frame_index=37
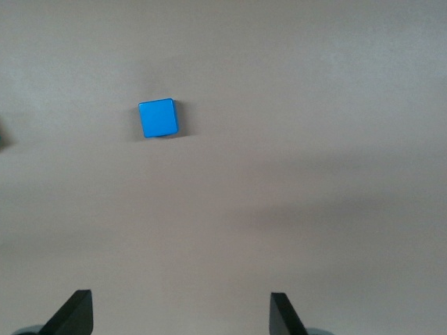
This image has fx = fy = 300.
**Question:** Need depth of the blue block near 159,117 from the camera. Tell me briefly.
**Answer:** Somewhere near 428 mm.

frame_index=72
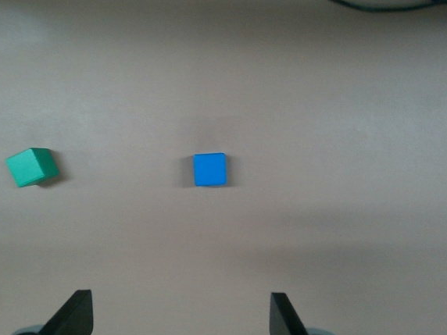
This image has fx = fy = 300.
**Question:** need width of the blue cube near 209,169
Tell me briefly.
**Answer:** Close to 55 mm.

